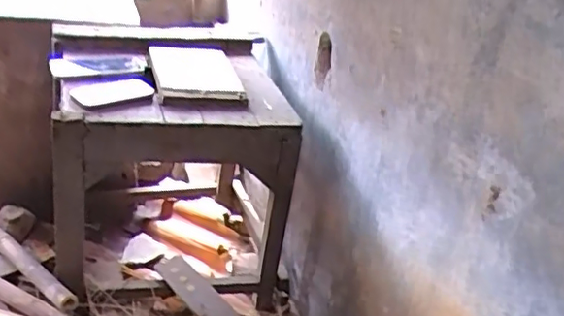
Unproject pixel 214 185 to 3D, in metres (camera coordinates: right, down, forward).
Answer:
(-0.185, 0.075, 1.689)

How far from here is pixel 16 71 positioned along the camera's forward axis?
138.2 centimetres

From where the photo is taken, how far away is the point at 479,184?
75.0 centimetres

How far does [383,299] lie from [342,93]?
1.245 feet

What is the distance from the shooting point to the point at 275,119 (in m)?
1.15

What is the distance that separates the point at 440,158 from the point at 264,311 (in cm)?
63.0

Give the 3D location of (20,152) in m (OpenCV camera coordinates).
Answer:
(-0.631, -0.013, 1.501)

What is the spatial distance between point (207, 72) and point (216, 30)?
668 millimetres

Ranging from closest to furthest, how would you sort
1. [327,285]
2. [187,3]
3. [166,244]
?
[327,285] → [166,244] → [187,3]

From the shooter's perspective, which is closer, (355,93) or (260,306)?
(355,93)

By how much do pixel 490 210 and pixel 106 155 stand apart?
649mm

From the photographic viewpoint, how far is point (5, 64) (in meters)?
1.38

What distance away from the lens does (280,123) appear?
1142 mm

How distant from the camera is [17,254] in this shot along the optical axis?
1.26m

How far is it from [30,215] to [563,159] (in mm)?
1233

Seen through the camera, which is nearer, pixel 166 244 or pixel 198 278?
pixel 198 278

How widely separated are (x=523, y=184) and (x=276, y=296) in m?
0.77

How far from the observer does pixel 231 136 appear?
111.8cm

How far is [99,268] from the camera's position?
4.570ft

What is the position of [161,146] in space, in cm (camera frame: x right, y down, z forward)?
(-21.3, -2.0, 109.4)

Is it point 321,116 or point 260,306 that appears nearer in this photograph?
point 321,116

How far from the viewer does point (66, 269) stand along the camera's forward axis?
1.19m

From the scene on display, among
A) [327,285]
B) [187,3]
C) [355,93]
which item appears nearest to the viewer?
[355,93]
